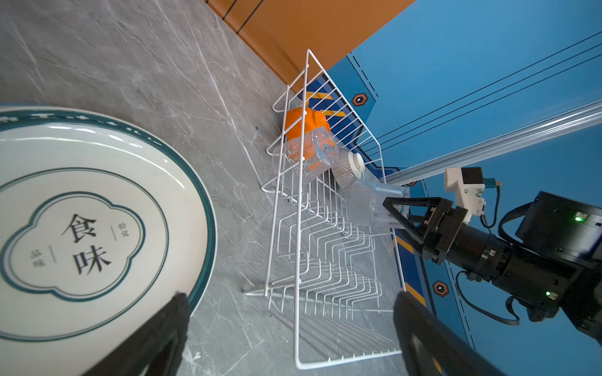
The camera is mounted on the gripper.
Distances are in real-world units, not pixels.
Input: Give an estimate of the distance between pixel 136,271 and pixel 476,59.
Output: Approximately 29.9 inches.
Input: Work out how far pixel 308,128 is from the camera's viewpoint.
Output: About 15.9 inches from the camera.
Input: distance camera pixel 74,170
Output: The depth is 7.0 inches.
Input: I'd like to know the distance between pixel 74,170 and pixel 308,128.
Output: roughly 12.7 inches
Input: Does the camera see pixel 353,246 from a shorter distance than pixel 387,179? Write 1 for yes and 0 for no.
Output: 1
